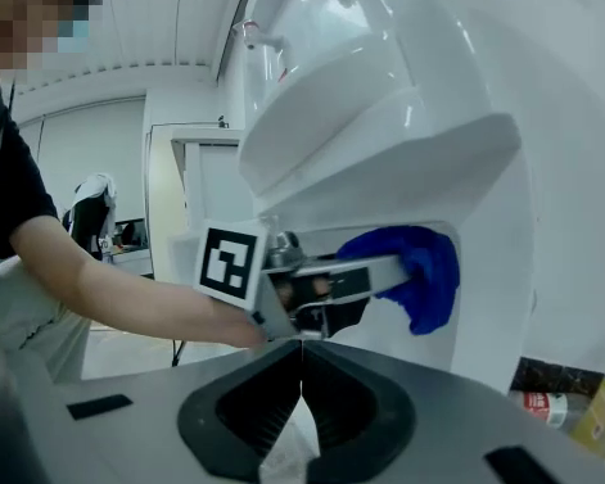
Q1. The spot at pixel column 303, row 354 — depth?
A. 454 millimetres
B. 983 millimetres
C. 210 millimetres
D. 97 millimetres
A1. D.

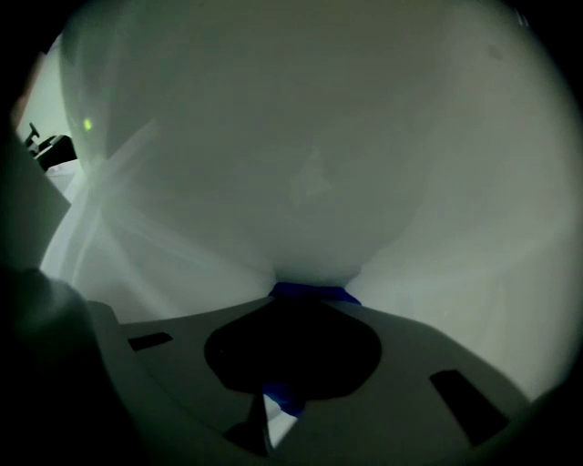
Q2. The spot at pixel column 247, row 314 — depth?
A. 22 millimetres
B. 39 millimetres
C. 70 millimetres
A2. C.

